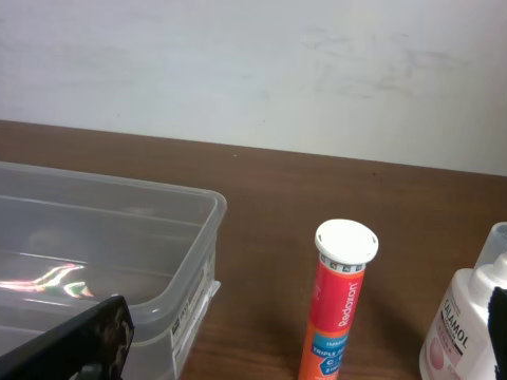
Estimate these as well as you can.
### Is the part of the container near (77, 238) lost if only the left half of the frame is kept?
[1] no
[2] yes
1

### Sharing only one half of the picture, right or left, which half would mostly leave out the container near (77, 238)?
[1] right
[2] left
1

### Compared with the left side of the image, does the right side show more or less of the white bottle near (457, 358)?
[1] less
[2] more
2

